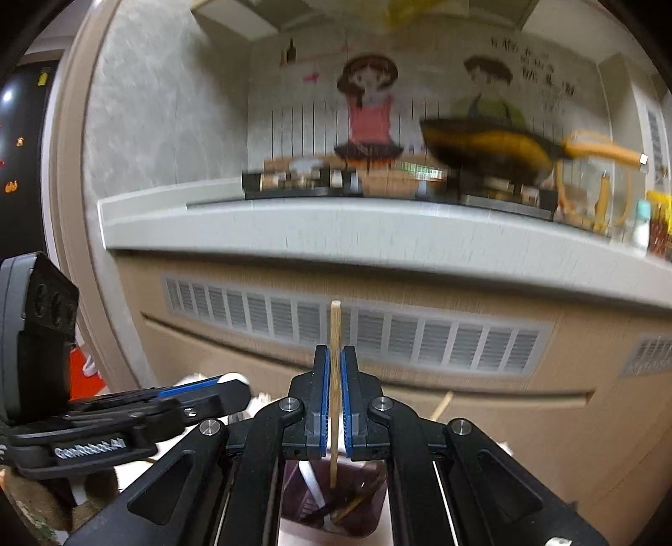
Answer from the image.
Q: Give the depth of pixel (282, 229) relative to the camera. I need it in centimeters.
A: 25.1 centimeters
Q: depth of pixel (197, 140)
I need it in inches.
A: 23.7 inches
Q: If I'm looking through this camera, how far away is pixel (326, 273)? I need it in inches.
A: 11.1 inches
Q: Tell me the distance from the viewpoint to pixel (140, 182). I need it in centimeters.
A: 45.9 centimeters
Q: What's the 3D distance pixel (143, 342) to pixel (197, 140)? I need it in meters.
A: 0.589 meters
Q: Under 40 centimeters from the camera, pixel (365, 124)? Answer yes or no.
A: no
